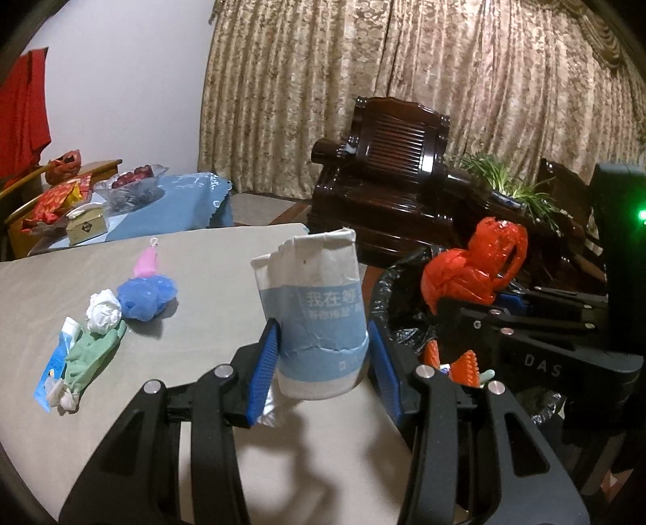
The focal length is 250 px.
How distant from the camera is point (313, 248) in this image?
0.330ft

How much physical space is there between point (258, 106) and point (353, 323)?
231.8 cm

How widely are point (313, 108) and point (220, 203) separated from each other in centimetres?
142.0

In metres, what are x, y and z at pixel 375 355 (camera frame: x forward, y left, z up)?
(0.104, -0.022, -0.040)

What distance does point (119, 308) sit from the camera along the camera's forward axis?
22.7 centimetres

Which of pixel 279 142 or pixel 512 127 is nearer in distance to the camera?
pixel 512 127

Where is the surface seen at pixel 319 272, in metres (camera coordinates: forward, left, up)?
(0.101, 0.002, -0.003)

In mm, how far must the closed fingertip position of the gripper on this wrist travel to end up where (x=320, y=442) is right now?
131

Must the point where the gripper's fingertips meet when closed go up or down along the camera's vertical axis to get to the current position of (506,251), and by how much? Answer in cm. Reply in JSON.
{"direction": "up", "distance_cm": 4.4}

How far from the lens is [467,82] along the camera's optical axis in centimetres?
129.7

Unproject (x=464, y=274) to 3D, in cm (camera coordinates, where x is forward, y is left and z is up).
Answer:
(14.7, -9.2, -0.6)

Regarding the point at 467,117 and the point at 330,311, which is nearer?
the point at 330,311

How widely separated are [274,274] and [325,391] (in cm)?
5.9

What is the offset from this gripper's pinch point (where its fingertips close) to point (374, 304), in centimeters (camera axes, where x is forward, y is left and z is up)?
(17.2, -6.1, -1.4)

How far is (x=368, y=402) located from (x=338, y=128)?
200.2 centimetres

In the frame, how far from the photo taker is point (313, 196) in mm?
1291

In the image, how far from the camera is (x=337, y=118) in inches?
69.01

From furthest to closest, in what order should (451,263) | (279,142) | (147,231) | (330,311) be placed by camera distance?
(279,142), (147,231), (451,263), (330,311)

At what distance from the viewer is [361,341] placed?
0.357ft

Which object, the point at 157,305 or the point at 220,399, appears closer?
the point at 220,399

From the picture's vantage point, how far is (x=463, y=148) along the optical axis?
1.526m

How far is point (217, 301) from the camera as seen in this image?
0.313 meters

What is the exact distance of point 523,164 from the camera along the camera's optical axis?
4.635ft

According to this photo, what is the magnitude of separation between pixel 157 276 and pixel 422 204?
1396mm

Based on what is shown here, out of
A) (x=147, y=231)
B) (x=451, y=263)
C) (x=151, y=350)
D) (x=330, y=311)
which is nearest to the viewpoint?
(x=330, y=311)

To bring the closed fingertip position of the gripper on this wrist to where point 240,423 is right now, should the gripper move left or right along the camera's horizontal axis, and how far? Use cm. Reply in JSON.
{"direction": "left", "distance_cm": 2.5}

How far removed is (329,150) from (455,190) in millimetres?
655
